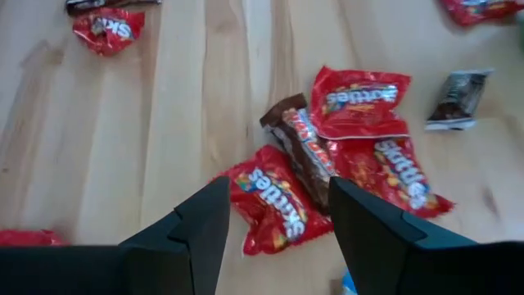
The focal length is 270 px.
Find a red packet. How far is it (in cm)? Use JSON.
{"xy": [274, 208], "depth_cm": 17.5}
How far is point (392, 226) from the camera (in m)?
0.067
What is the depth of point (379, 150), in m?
0.201
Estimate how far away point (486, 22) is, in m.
0.261
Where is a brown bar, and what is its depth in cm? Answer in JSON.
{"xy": [304, 152], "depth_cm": 18.7}
